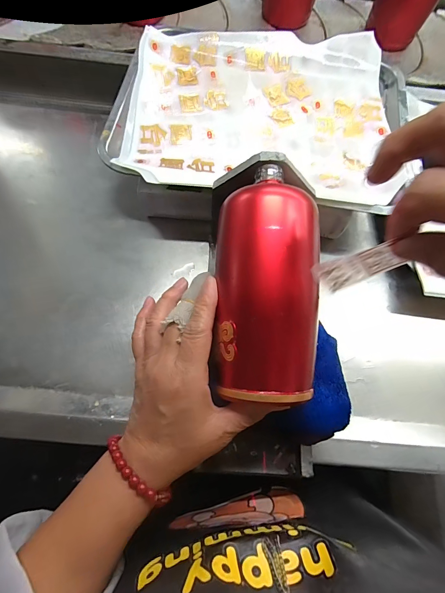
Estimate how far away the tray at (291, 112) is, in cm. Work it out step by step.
Edges: (105, 124), (420, 167)
Actual size ~ 38.6 cm
Size in pixels = sqrt((420 - 105)**2 + (167 - 124)**2) = 318 px
Focal length ~ 320 px
Distance = focal length * actual size / size in pixels = 320 * 38.6 / 318 = 38.8 cm
